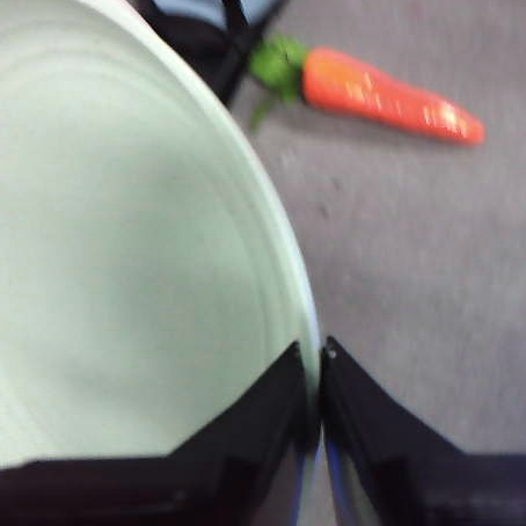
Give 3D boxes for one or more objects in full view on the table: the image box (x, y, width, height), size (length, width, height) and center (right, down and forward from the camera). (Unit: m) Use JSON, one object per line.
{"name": "orange toy carrot", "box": [249, 37, 235, 108], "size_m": [0.192, 0.044, 0.037], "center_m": [0.075, -0.130, 0.402]}

